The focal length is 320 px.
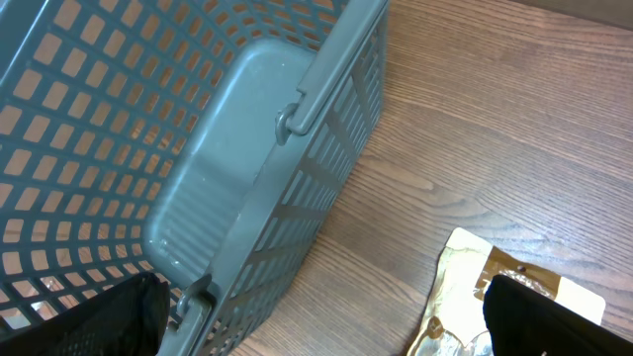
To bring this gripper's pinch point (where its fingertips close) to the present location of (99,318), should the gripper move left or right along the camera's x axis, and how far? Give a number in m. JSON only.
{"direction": "left", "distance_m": 0.047}

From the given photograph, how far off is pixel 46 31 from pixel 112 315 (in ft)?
0.978

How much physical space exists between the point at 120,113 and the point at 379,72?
11.02 inches

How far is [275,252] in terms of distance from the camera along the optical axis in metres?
0.254

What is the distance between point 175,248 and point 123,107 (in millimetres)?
210

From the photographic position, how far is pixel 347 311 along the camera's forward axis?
0.394 meters

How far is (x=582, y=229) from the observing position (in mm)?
340

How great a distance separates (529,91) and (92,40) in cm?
46.6

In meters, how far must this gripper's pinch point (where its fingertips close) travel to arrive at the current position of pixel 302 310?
0.343

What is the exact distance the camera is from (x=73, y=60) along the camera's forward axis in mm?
286

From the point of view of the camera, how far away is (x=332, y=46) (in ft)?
0.496

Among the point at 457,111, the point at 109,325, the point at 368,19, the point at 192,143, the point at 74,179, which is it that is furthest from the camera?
the point at 192,143

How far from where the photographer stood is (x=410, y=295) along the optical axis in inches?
14.85

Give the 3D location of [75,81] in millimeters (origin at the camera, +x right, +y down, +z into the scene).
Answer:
(-226, -91, 296)

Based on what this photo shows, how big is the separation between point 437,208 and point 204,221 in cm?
31.3

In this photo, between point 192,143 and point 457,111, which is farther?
point 192,143

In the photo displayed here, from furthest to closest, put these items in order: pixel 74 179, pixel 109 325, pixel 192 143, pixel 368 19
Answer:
pixel 192 143 > pixel 74 179 > pixel 368 19 > pixel 109 325

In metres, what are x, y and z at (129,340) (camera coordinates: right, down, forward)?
(-0.049, 0.042, 0.083)

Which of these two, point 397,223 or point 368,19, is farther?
point 397,223

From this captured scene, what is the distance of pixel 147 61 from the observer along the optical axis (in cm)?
34.8

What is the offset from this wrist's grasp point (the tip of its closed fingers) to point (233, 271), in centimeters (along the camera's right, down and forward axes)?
(-4.0, 1.1, 5.9)

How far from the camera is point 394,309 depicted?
1.247 ft

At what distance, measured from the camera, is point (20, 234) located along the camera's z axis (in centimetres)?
31.9

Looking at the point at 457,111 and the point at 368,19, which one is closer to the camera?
the point at 368,19

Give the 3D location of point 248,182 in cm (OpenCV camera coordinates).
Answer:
(-9.6, 0.5, 44.4)

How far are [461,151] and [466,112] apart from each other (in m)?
0.051

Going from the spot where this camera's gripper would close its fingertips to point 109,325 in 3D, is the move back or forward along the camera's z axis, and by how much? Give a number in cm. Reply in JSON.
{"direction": "back", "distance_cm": 2.2}
